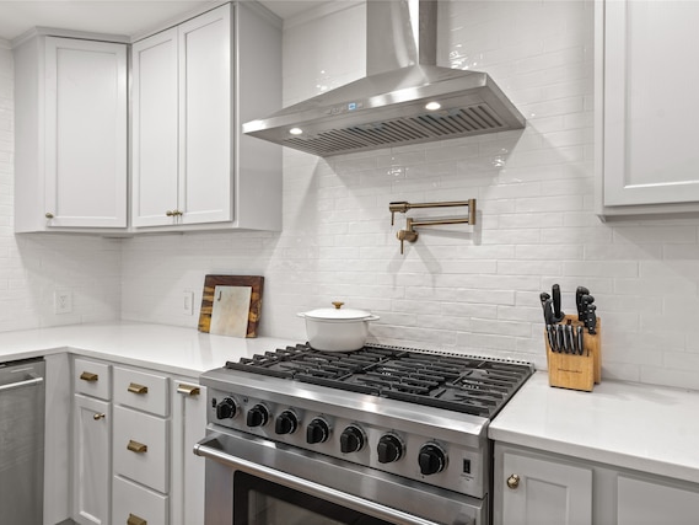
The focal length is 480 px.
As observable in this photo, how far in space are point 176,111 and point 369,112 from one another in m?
1.27

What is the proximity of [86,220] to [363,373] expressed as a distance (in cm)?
185

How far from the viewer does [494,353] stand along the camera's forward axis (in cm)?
192

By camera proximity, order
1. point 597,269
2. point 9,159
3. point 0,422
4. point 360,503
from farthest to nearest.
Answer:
point 9,159
point 0,422
point 597,269
point 360,503

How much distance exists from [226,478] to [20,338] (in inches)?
60.0

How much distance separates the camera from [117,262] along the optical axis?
324 cm

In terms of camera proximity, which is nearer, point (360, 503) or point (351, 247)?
point (360, 503)

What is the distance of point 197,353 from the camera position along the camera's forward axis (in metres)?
2.13

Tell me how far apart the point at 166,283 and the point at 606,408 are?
2489 millimetres

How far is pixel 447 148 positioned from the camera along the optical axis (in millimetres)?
2019

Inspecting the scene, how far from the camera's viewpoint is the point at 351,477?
4.55ft

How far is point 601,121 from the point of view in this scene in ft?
4.67

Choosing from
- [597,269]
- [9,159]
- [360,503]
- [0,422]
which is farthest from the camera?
[9,159]

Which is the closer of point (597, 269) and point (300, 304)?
point (597, 269)

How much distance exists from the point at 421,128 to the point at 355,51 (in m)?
0.67

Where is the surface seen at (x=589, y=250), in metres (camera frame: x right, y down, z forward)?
(0.85, -0.04, 1.72)

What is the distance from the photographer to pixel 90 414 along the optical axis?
2.20m

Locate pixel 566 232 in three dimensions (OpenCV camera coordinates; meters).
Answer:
(0.79, -0.11, 1.77)

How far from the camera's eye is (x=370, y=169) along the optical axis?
87.9 inches

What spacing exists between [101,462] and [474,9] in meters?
2.51

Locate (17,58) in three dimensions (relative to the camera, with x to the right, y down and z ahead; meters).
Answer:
(-1.87, -1.15, 2.73)

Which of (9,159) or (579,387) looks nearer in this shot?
(579,387)

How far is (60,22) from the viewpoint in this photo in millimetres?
2537
